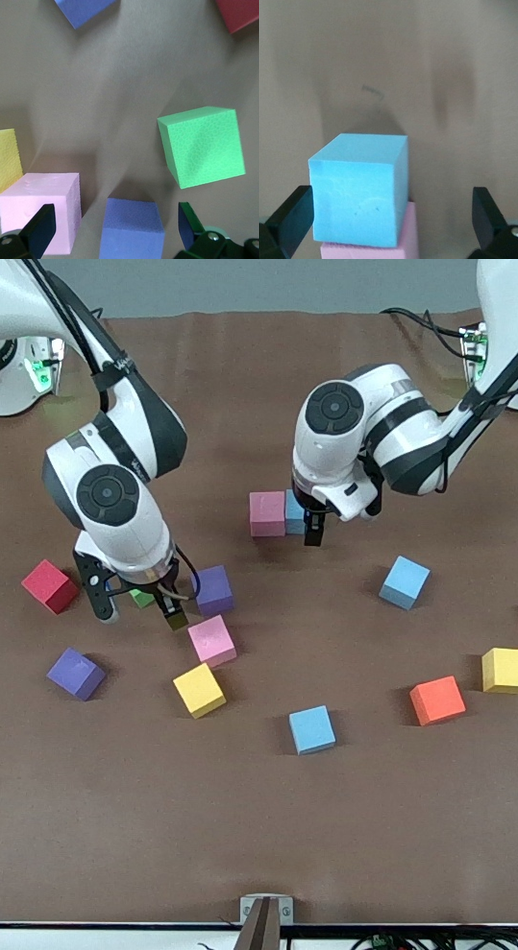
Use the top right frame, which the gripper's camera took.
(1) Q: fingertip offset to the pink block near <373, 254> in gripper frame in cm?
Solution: left by 1.4 cm, down by 4.4 cm, forward by 1.4 cm
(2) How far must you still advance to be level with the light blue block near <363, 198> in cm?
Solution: 1.1 cm
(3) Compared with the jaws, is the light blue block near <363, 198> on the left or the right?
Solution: left
